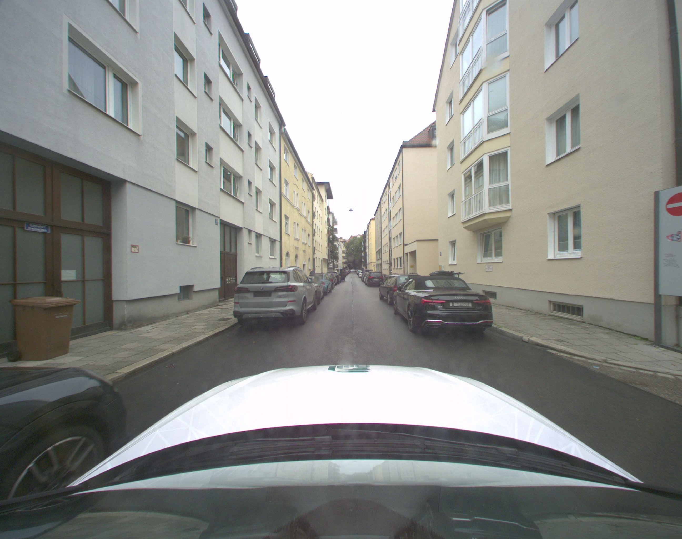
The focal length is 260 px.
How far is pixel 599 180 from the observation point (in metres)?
6.00

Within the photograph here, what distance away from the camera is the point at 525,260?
858 centimetres

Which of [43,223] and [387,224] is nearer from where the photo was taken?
[43,223]

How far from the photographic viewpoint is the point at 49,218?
17.3 feet

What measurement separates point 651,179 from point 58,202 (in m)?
12.0

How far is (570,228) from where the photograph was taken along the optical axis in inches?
277

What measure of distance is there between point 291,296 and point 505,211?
8245mm

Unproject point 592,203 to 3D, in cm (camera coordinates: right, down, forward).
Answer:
(598, -154, 618)

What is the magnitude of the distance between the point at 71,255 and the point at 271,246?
1390 centimetres

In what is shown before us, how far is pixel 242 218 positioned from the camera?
13715 mm

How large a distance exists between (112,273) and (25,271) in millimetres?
1682

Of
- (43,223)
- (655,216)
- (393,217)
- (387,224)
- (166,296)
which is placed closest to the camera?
(655,216)

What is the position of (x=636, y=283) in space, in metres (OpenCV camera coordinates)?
(5.91, 0.30, 5.18)

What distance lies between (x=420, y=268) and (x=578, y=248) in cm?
1561

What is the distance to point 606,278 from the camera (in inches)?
232

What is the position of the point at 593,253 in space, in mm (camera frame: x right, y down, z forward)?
(6020, -338, 6186)

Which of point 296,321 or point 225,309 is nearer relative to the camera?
point 296,321

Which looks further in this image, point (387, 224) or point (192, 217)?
point (387, 224)

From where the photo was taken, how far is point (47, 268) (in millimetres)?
5205

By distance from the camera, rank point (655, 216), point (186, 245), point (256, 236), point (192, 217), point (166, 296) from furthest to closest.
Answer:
1. point (256, 236)
2. point (192, 217)
3. point (186, 245)
4. point (166, 296)
5. point (655, 216)

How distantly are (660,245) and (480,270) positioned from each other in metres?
6.85

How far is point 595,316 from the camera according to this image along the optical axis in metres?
6.15

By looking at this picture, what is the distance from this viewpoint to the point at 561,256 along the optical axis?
7372 millimetres
